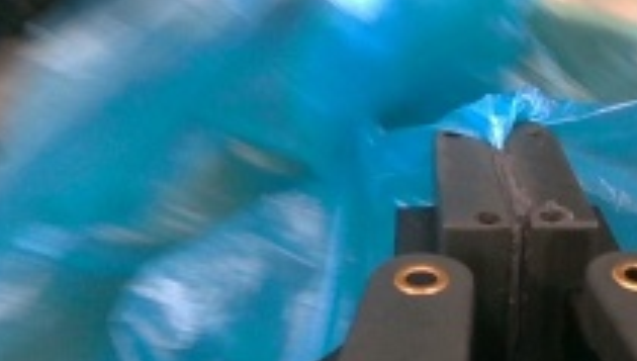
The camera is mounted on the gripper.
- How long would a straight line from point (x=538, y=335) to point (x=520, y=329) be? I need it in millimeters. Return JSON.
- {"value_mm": 2}
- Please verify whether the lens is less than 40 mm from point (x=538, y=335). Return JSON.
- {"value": false}
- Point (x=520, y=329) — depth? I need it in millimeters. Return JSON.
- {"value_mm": 80}
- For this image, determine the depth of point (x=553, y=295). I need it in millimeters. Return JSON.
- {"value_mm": 79}
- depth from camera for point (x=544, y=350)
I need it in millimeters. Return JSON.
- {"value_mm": 80}
